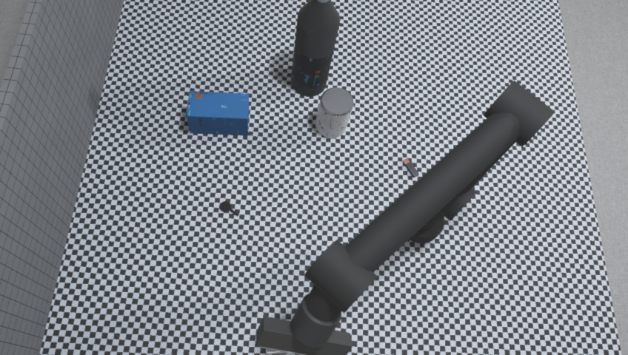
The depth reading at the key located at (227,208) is 1137 millimetres.
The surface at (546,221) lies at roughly 1205 millimetres from the camera.
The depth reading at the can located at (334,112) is 1134 millimetres.
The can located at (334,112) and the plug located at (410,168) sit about 229 millimetres from each other.
